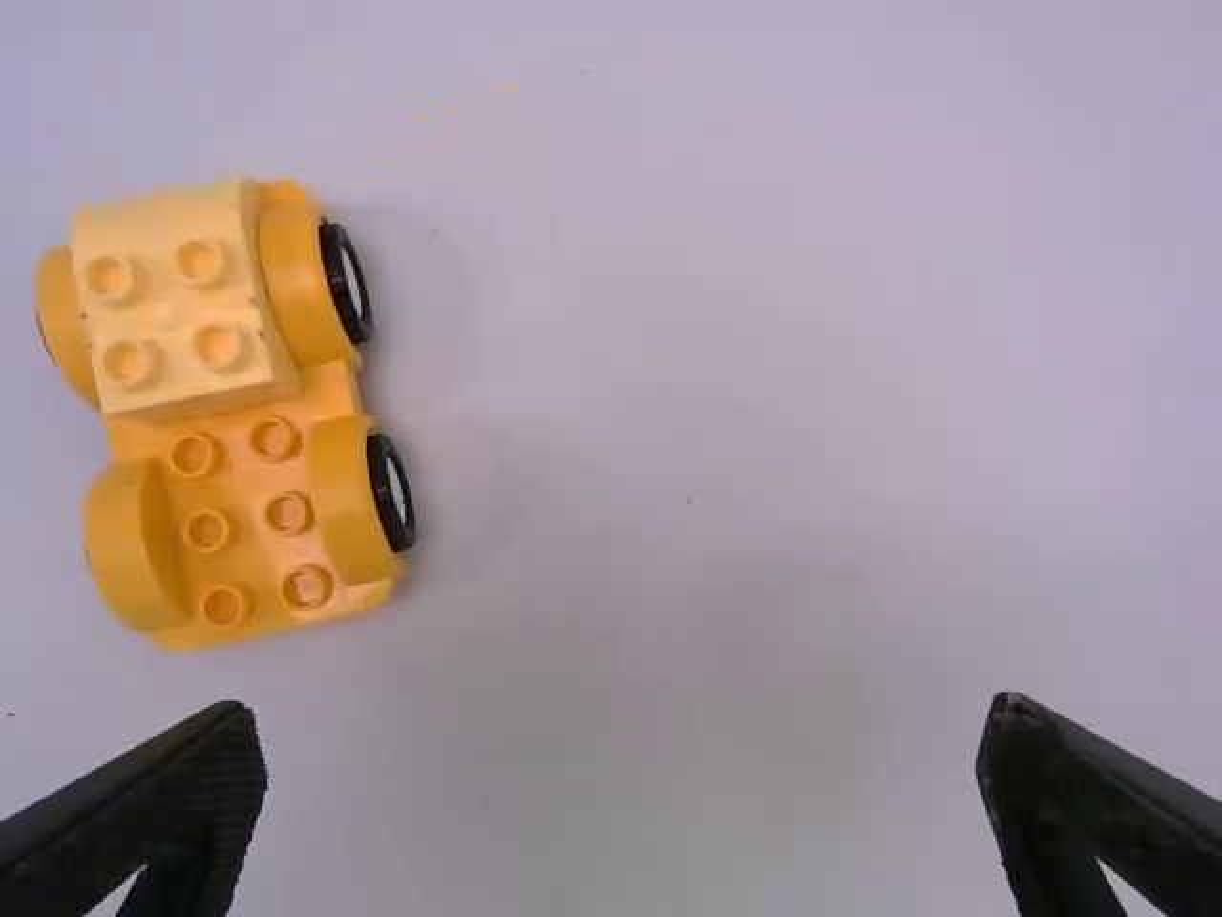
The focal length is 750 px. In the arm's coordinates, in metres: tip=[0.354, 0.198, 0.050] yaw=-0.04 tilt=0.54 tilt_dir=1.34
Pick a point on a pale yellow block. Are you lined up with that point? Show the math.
Pale yellow block: pixel (176, 298)
Spot straight below the gripper: (578, 640)
Error right in the image ≈ -0.077 m
Error up in the image ≈ 0.070 m
Image right, in the arm's axes = (cos(yaw), sin(yaw)) = (cos(-0.04), sin(-0.04)) = (0.999, -0.040)
Image up, in the arm's axes = (-sin(yaw), cos(yaw)) = (0.040, 0.999)
Move = error right * image right + error up * image up = -0.077 * (0.999, -0.040) + 0.070 * (0.040, 0.999) = (-0.074, 0.073) m
Goal = tip + move = (0.354, 0.198) + (-0.074, 0.073) = (0.280, 0.271) m
Distance to move = sqrt((-0.074)^2 + 0.073^2) = 0.104 m
Lined up (within 0.02 m)? 0.104 >= 0.02, so no
